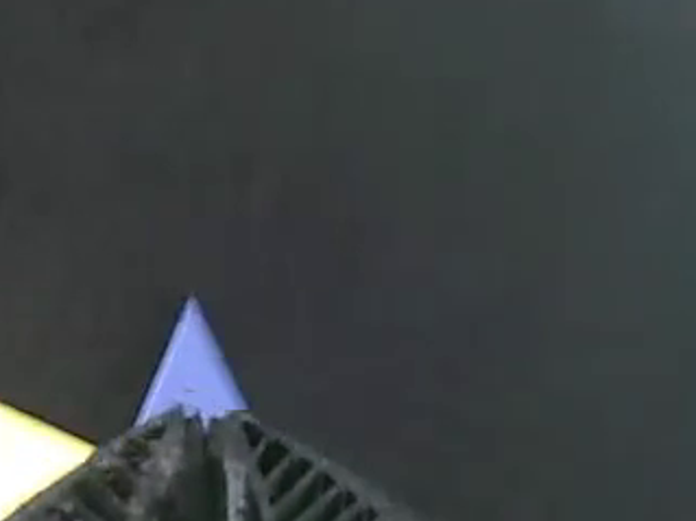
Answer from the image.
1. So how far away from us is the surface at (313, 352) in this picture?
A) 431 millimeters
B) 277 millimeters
B
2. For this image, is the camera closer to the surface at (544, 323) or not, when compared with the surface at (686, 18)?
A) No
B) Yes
B
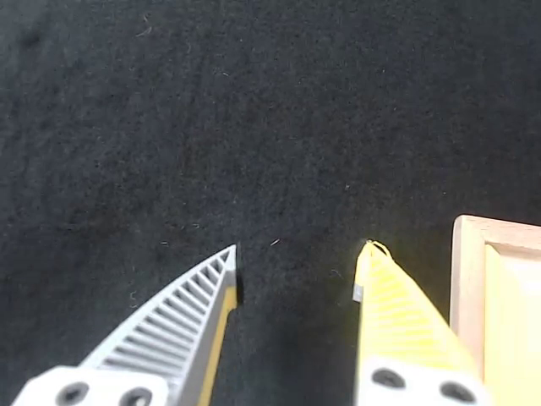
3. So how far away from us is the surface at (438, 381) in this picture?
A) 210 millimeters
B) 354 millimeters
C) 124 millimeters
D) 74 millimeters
D
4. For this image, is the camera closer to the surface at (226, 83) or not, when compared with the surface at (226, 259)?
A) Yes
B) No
B
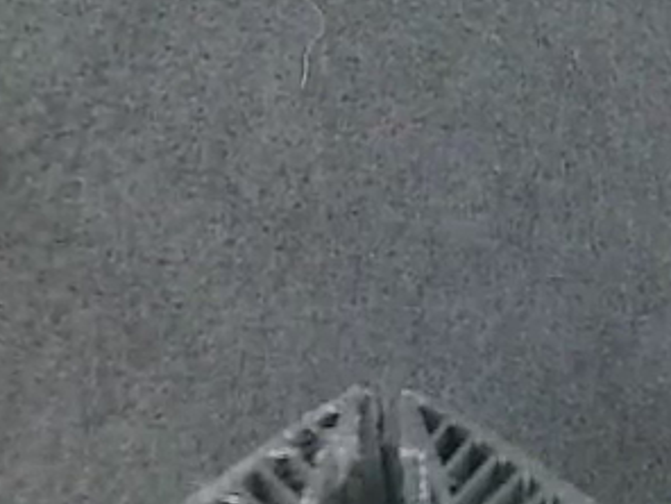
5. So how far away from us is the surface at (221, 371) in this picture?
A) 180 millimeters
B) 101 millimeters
A
